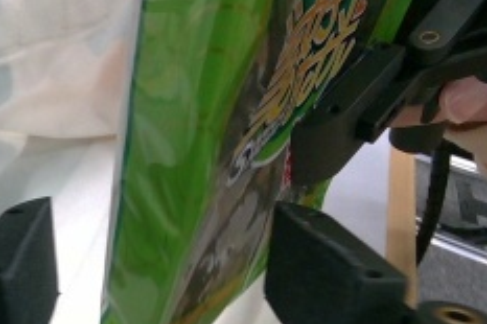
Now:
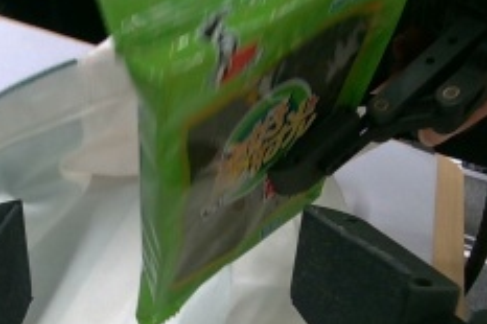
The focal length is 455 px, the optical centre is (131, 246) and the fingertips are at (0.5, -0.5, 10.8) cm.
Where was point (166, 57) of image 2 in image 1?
out of view
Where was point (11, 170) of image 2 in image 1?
out of view
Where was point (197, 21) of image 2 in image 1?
out of view
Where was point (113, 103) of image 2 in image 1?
[49, 47]
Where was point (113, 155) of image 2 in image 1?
[52, 113]
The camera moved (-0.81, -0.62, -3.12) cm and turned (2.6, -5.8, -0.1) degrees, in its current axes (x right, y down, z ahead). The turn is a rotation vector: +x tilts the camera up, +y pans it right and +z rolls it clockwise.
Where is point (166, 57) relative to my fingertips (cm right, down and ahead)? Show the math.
Match in image 1: out of view, so can't triangulate
Depth by eye ≈ 11.1 cm
Right of the camera = (x - centre x) * depth / focal length = (166 - 131) * 11.1 / 455 = 0.9 cm
Down from the camera = (y - centre y) * depth / focal length = (57 - 246) * 11.1 / 455 = -4.6 cm
From the fingertips = (right, down, depth) - fingertips = (0.9, -4.6, 11.1) - (0.5, -0.5, 10.8) = (0.4, -4.1, 0.3) cm
Would the fingertips close on that exact spot? no
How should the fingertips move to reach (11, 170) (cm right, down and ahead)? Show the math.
Match in image 1: out of view, so can't triangulate
Depth by eye ≈ 25.9 cm
Right of the camera = (x - centre x) * depth / focal length = (11 - 131) * 25.9 / 455 = -6.8 cm
Down from the camera = (y - centre y) * depth / focal length = (170 - 246) * 25.9 / 455 = -4.3 cm
From the fingertips = (right, down, depth) - fingertips = (-6.8, -4.3, 25.9) - (0.5, -0.5, 10.8) = (-7.3, -3.8, 15.1) cm
Would the fingertips close on that exact spot? no
